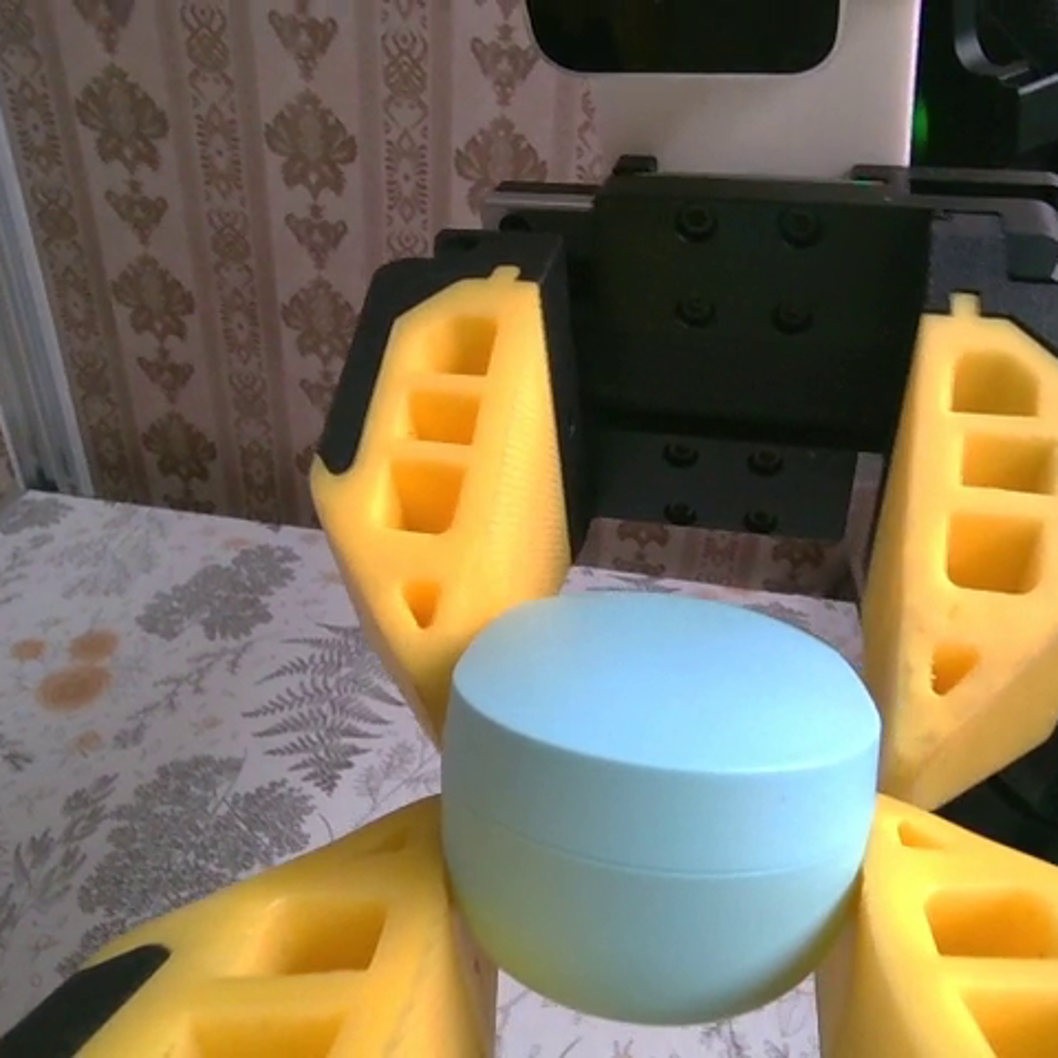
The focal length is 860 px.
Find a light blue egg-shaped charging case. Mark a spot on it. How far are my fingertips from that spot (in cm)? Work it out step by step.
Where the fingertips would meet: at (652, 844), depth ≈ 9.4 cm
Light blue egg-shaped charging case: at (660, 759), depth ≈ 6.4 cm
Forward = object depth - fingertip depth = 6.4 - 9.4 = -3.0 cm
Right of the fingertips ≈ 0.0 cm
Down from the fingertips ≈ -1.7 cm
Straight-line distance = sqrt(forward^2 + right^2 + down^2) = sqrt((-3.0)^2 + 0.0^2 + (-1.7)^2) = 3.4 cm
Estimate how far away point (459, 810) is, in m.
0.072
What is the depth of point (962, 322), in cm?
11.2
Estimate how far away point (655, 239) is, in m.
0.137
